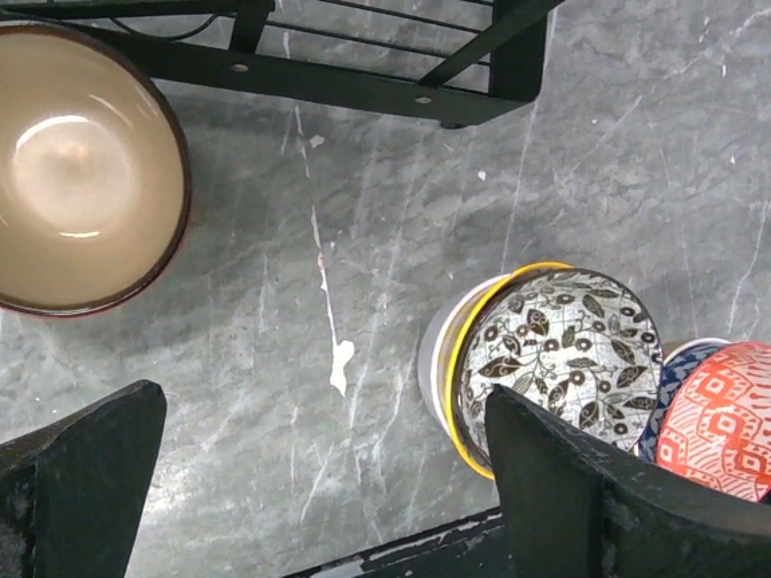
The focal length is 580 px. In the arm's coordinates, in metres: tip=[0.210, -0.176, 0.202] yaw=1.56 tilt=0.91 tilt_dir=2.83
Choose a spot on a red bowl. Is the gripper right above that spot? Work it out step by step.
Red bowl: at (735, 420)
Where the gripper would land: (217, 344)
Offset right in the image ≈ 0.341 m
Offset up in the image ≈ -0.053 m
Image right, in the arm's axes = (cos(yaw), sin(yaw)) = (cos(1.56), sin(1.56)) = (0.011, 1.000)
Image up, in the arm's axes = (-sin(yaw), cos(yaw)) = (-1.000, 0.011)
Move = offset right * image right + offset up * image up = 0.341 * (0.011, 1.000) + (-0.053) * (-1.000, 0.011) = (0.057, 0.340) m
New position = tip + move = (0.210, -0.176) + (0.057, 0.340) = (0.267, 0.164) m
Distance to move = sqrt(0.057^2 + 0.340^2) = 0.345 m
Lined up (within 0.02 m)? 0.345 >= 0.02, so no
